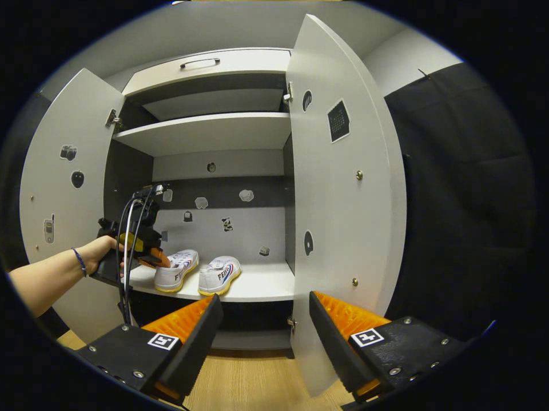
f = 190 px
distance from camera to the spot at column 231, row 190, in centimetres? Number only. 56.6
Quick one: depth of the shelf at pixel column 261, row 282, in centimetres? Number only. 40.5
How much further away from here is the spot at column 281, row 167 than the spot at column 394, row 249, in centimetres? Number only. 48.6
